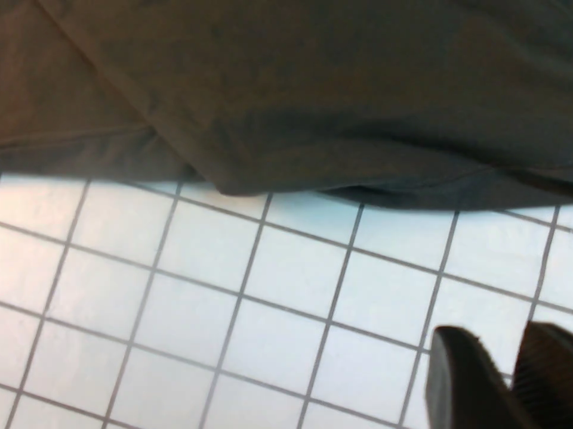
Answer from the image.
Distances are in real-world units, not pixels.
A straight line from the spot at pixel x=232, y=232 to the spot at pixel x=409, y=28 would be 14.5 cm long.
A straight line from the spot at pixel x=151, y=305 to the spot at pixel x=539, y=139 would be 22.1 cm long.
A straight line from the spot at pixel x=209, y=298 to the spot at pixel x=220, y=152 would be 7.9 cm long.
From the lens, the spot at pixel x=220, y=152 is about 29.2 cm away.
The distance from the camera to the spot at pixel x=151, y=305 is 29.2 cm.
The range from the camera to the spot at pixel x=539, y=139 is 27.7 cm.
